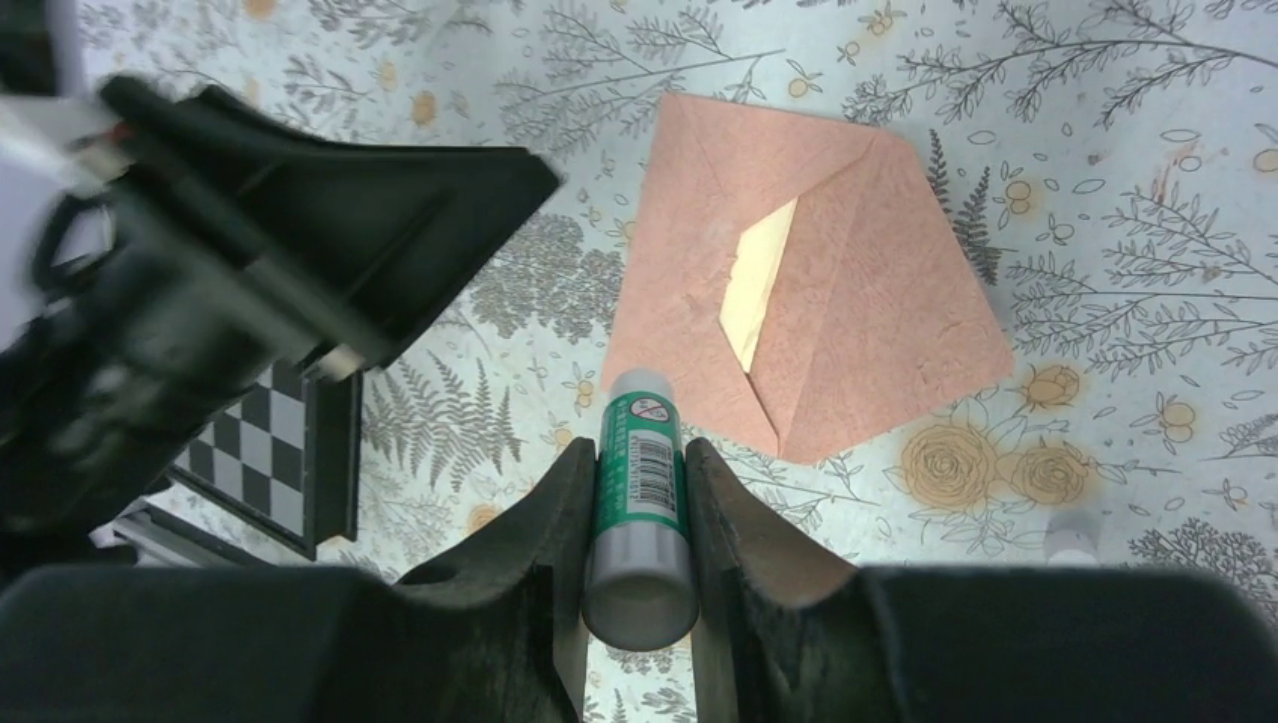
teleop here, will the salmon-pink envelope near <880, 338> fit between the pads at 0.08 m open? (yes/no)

no

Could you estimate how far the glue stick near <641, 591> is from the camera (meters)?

That's 0.107 m.

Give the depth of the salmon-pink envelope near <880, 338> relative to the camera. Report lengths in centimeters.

Around 29.7 cm.

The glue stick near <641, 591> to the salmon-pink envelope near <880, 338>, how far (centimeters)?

Somewhere around 22.5 cm.

